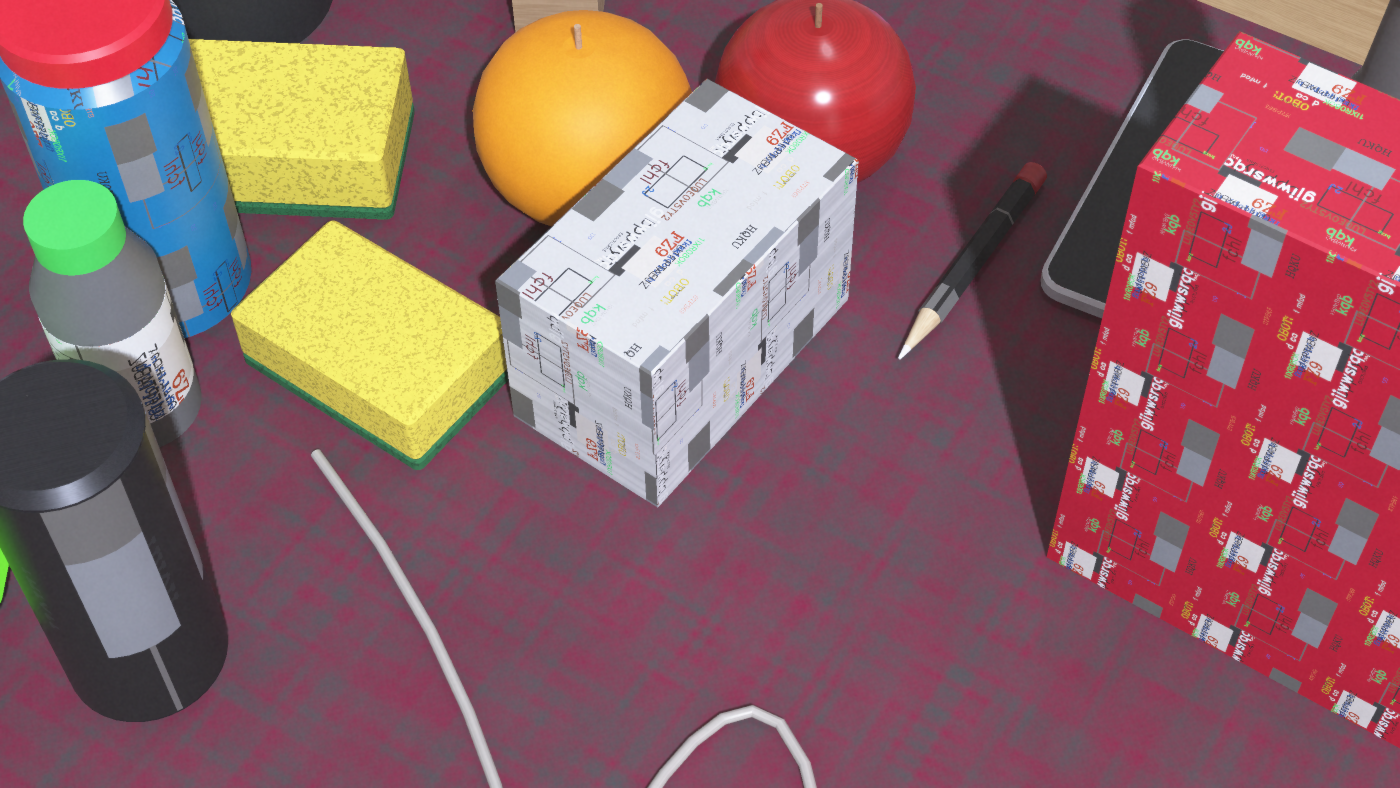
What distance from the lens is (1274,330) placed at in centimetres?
57.8

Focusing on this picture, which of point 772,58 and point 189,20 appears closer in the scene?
point 772,58

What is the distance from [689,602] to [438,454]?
4.29 inches

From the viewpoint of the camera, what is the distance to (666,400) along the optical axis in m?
0.696

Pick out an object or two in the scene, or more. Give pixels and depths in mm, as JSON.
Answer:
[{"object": "sponge", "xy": [309, 125], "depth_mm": 800}, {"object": "pencil", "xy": [976, 253], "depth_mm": 794}]

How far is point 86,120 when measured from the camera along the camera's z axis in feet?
2.239

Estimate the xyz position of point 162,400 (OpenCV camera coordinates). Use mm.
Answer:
(-189, 2, 740)

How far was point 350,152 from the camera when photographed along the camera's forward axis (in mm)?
791

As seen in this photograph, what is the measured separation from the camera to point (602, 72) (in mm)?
760

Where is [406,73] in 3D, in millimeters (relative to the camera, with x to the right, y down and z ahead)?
(-116, -126, 831)

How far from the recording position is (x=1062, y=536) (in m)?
0.710

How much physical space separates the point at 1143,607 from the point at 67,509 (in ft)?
1.151

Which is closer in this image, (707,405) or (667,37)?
(707,405)

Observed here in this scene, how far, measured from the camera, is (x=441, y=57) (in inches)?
34.32

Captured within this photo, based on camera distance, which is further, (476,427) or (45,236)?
(476,427)

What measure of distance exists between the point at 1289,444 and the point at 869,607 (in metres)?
0.165

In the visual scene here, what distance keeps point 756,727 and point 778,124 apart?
210mm

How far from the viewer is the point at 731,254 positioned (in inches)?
27.74
